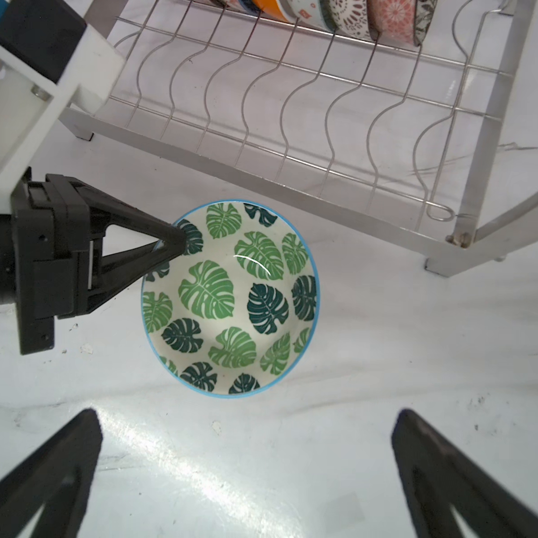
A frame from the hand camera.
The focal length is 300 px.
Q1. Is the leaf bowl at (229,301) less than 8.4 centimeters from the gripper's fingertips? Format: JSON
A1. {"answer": false}

